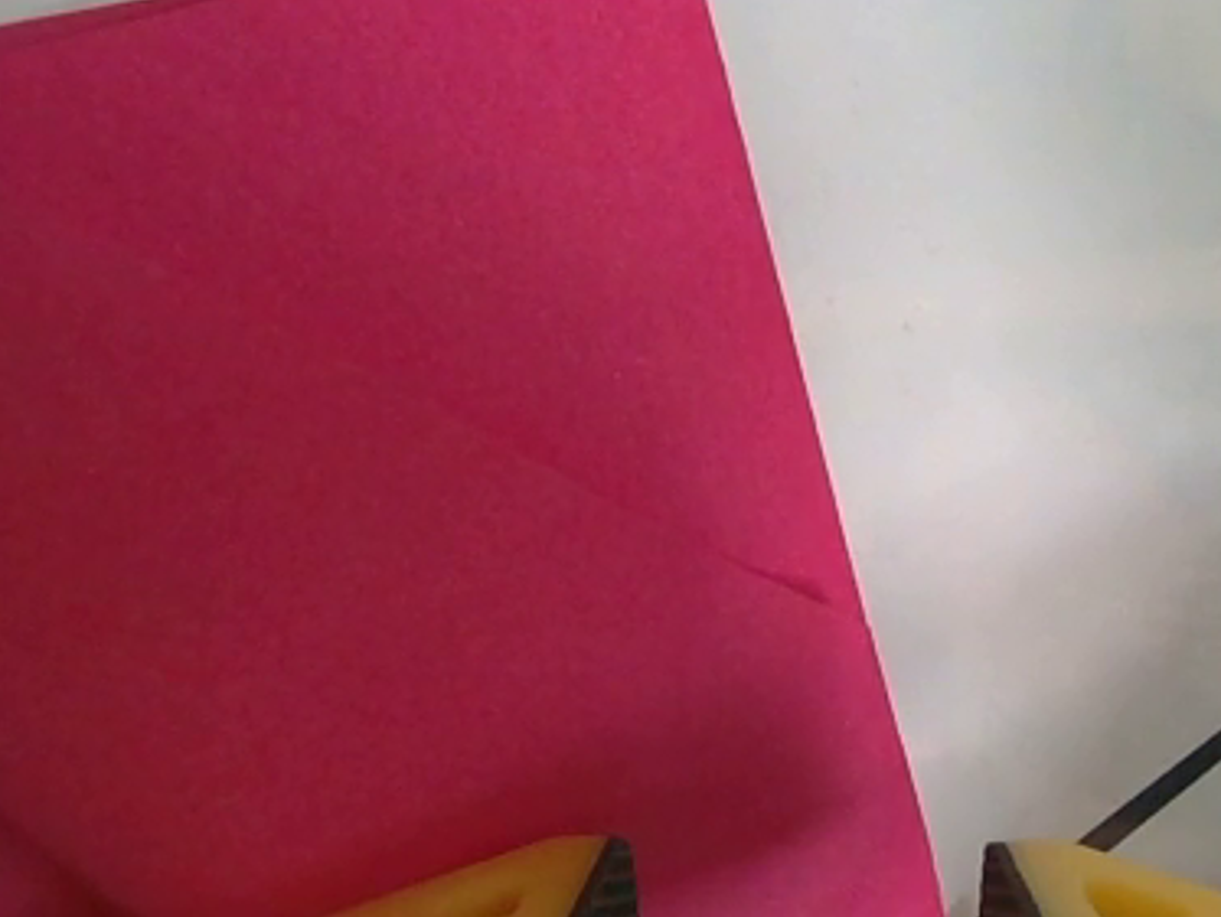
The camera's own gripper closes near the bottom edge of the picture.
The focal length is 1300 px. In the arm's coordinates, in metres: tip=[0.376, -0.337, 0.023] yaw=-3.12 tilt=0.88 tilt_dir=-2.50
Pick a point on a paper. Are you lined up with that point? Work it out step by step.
Paper: pixel (337, 487)
Going straight down, the gripper lands at: (716, 865)
Error right in the image ~ -0.030 m
Error up in the image ~ 0.031 m
Image right, in the arm's axes = (cos(yaw), sin(yaw)) = (cos(-3.12), sin(-3.12)) = (-1.000, -0.022)
Image up, in the arm's axes = (-sin(yaw), cos(yaw)) = (0.022, -1.000)
Move = error right * image right + error up * image up = -0.030 * (-1.000, -0.022) + 0.031 * (0.022, -1.000) = (0.031, -0.030) m
New position = tip + move = (0.376, -0.337) + (0.031, -0.030) = (0.407, -0.367) m
Distance to move = sqrt(0.031**2 + (-0.030)**2) = 0.043 m
Lined up (within 0.02 m)? 0.043 >= 0.02, so no
